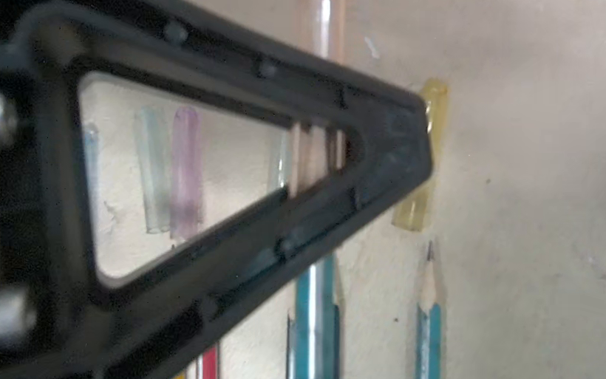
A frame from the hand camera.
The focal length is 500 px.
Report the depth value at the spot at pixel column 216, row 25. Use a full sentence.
The camera depth at the spot at pixel column 216, row 25 is 7.7 cm.
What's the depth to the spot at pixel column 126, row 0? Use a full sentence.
The estimated depth of the spot at pixel column 126, row 0 from the camera is 7.1 cm.
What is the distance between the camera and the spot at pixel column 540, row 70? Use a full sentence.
Judging by eye, the spot at pixel column 540, row 70 is 16.2 cm from the camera.
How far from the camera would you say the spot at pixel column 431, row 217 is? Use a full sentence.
The spot at pixel column 431, row 217 appears at a camera distance of 16.7 cm.
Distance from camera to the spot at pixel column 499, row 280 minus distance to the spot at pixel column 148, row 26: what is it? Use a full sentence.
Subtracting the depth of the spot at pixel column 148, row 26 from that of the spot at pixel column 499, row 280 gives 8.3 cm.
